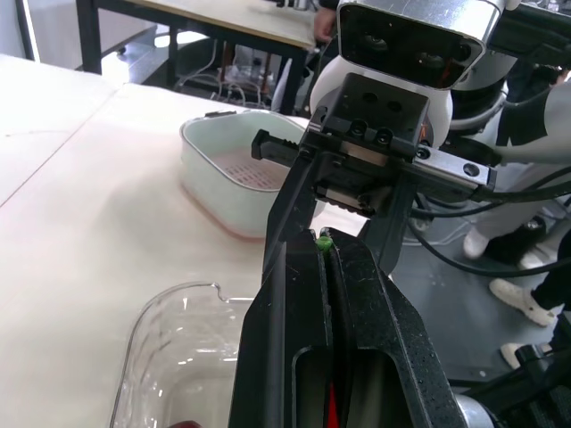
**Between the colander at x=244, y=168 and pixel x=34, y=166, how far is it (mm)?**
Approximately 233 millimeters.

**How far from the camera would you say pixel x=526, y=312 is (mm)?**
Approximately 1383 millimeters.

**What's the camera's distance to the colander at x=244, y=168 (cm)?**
Approximately 44.0 centimeters.

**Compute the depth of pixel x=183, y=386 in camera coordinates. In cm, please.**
Approximately 23.9 centimeters.

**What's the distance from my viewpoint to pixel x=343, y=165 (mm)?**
Approximately 144 millimeters.

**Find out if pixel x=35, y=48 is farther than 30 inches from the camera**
Yes.

